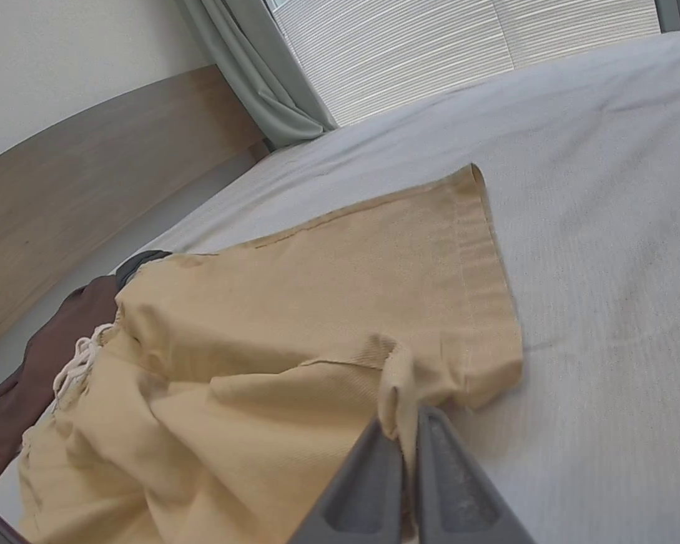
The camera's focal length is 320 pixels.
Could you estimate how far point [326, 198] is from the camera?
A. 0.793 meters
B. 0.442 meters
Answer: B
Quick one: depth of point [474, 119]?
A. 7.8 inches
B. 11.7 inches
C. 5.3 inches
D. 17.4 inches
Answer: D
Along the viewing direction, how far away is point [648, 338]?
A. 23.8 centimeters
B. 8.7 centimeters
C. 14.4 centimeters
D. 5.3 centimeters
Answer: B
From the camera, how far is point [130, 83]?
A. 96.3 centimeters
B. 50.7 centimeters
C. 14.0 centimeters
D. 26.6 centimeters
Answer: A
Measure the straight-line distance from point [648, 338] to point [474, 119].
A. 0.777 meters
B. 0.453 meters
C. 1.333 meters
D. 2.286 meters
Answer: B
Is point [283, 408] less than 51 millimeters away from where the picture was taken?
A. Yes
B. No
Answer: B
